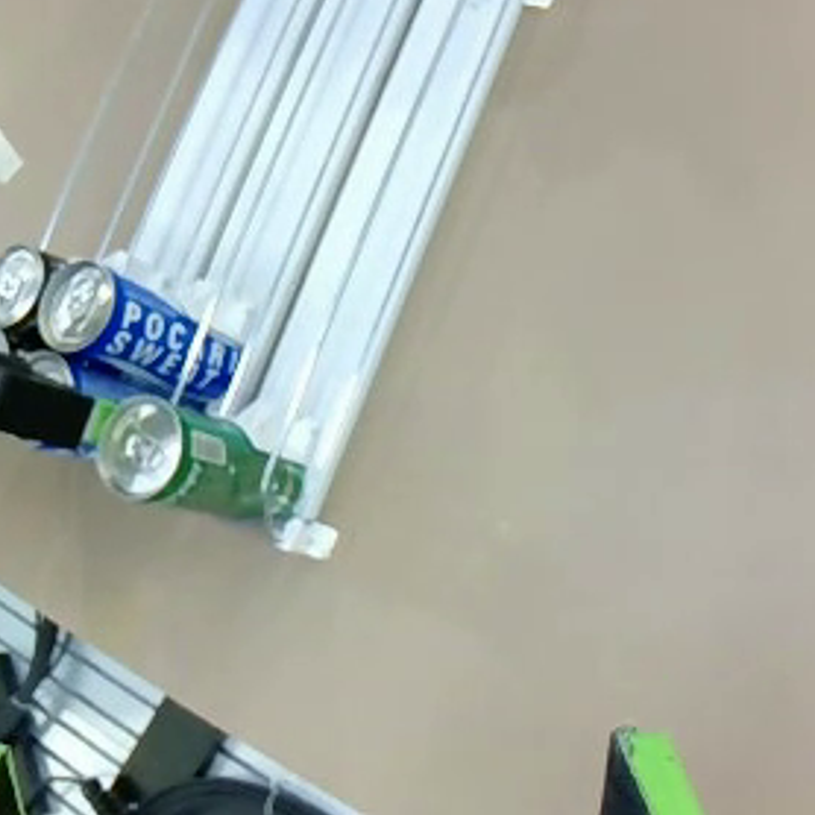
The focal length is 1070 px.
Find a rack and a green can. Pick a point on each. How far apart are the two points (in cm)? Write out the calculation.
Rack: at (279, 206), depth: about 67.4 cm
Green can: at (168, 455), depth: about 51.1 cm
Gap across the image: about 16.1 cm
Depth gap = 67.4 - 51.1 = 16.3 cm
Total distance = sqrt(gap across the image^2 + depth gap^2) = sqrt(16.1^2 + 16.3^2) = 22.9 cm
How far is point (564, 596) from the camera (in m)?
0.552
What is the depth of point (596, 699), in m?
0.533
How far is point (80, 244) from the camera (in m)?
0.759
